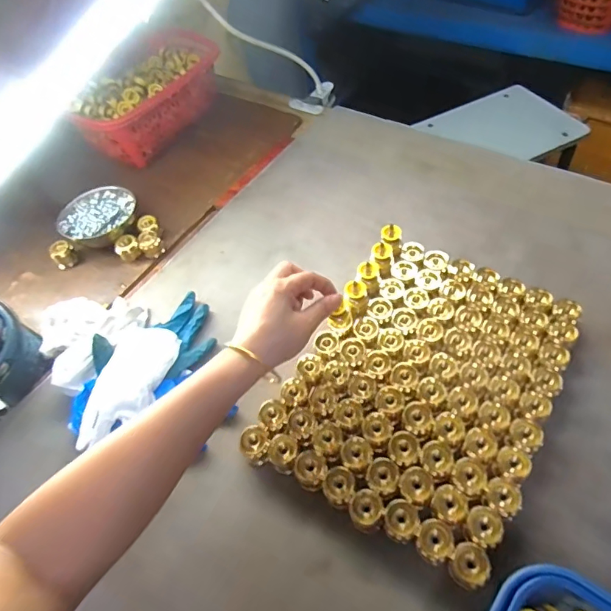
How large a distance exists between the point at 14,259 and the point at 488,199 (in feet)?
2.52

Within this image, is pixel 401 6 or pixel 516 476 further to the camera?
pixel 401 6

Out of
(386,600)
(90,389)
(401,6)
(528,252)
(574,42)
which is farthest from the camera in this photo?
(401,6)

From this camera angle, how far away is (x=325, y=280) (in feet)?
1.50

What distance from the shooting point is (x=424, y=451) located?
0.44 metres

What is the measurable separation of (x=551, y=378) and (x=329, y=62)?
114.3cm

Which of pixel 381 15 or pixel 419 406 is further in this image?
pixel 381 15

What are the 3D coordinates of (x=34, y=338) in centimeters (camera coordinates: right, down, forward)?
(-33.4, 3.7, 58.8)

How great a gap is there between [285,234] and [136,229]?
0.720ft

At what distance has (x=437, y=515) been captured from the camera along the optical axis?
1.356 feet

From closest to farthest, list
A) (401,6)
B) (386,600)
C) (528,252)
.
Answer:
1. (386,600)
2. (528,252)
3. (401,6)

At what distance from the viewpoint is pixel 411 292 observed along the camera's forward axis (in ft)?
1.79

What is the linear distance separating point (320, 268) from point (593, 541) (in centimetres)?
40.6

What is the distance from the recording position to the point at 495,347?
0.49 meters

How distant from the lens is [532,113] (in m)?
0.97

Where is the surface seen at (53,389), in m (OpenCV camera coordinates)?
(-0.302, 0.097, 0.577)

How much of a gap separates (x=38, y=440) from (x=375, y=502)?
39.6 cm

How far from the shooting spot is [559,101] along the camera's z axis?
110.8 centimetres

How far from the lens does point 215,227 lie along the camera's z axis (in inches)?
26.56

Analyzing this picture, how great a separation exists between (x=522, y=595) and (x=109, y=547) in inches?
11.45

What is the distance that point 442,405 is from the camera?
0.47 meters

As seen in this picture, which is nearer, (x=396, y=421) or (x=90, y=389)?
(x=396, y=421)

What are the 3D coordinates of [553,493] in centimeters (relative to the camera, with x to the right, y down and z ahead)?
(23.3, 17.3, 42.6)
